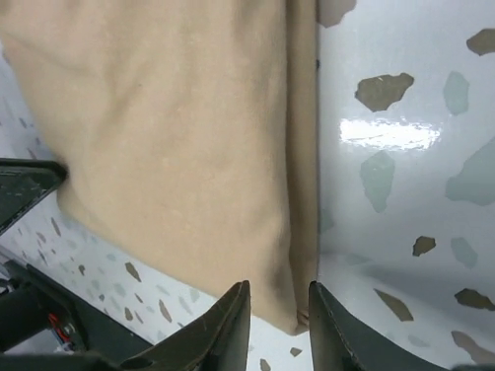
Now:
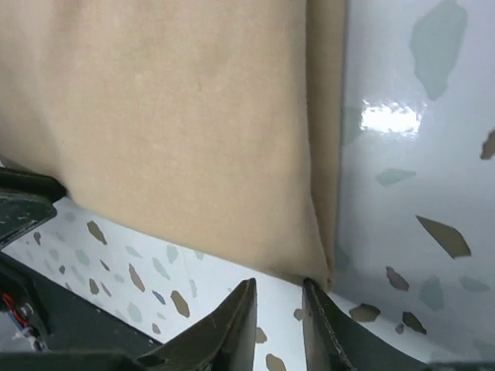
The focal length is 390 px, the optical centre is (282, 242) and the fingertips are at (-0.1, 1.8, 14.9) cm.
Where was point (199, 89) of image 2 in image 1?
[211, 177]
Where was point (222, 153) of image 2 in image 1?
[225, 225]
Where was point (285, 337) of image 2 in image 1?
[285, 369]
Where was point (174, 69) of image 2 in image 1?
[192, 159]
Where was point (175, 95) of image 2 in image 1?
[192, 177]
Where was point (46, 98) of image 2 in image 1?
[95, 165]
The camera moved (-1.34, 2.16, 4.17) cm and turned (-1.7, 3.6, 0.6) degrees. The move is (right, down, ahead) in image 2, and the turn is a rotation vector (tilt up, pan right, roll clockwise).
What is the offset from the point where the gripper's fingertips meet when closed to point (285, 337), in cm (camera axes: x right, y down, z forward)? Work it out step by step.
Match in image 1: (285, 369)
Lens distortion: small
Corrected for the turn = (285, 369) rotated by (1.7, -3.6, -0.6) degrees = (262, 357)
Shift in x = 262 - 285 = -23 px
Pixels from centre = 262 - 282 = -20 px
Depth = (focal length * move right - pixels from centre * move ahead) / shift = (390 * (-1.34) - (-20) * 4.17) / (-23) = (-522.6 - (-83.4)) / (-23) = -439.2 / (-23) = 19.1 cm
Right of the camera = (x - centre x) * depth / focal length = (285 - 282) * 19.1 / 390 = 0.1 cm
Down from the camera = (y - centre y) * depth / focal length = (337 - 242) * 19.1 / 390 = 4.7 cm
From the fingertips = (right, down, depth) - fingertips = (0.1, 4.7, 19.1) - (-0.1, 1.8, 14.9) = (0.2, 2.9, 4.2) cm
Would the fingertips close on that exact spot? no
